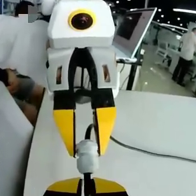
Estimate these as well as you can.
How wide is the gland seen at (86, 152) where the fingers would close on it in centimeters?
2.2
Compute the depth of the gland seen at (86, 152) in camera coordinates. [centimeters]
12.4
